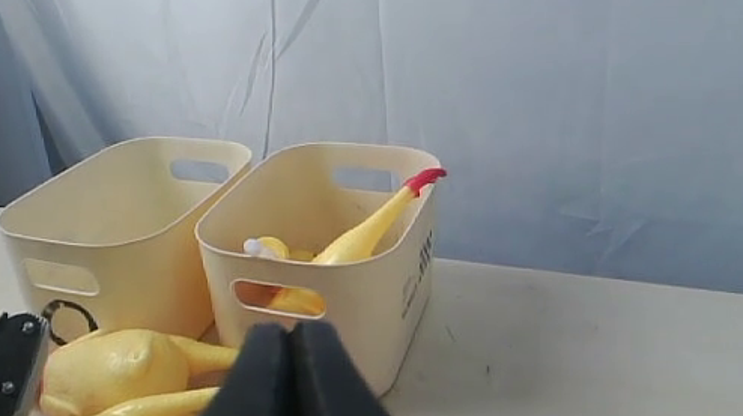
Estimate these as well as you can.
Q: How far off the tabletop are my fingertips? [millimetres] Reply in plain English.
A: The drop is 342 mm.
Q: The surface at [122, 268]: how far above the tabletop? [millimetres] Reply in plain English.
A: It's 124 mm up.
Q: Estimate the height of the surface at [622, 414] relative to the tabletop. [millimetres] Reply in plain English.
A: Its height is 0 mm.
